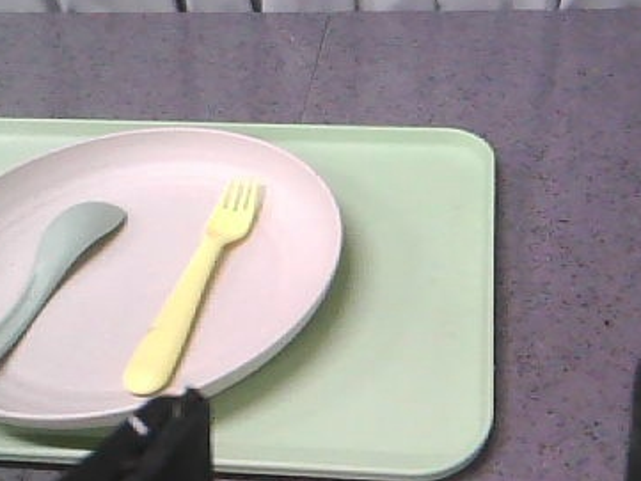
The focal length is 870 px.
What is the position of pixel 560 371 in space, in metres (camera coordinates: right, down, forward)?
(0.115, 0.063, 0.415)

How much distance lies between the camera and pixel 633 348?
421 millimetres

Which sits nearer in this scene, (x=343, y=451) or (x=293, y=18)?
(x=343, y=451)

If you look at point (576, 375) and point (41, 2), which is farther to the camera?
point (41, 2)

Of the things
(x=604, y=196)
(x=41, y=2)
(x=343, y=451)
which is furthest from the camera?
(x=41, y=2)

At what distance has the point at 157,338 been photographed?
44.9 centimetres

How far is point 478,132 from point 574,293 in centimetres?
16.5

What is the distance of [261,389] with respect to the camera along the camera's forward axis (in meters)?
0.421

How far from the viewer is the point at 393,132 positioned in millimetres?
567

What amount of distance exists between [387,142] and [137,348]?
0.217m

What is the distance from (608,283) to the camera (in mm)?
458

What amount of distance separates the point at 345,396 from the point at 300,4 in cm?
43.2

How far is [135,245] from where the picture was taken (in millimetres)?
507

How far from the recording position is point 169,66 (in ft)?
2.254

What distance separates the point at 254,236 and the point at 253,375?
4.07 inches

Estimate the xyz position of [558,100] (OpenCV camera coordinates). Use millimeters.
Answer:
(168, -99, 605)

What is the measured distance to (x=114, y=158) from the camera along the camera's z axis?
21.62 inches
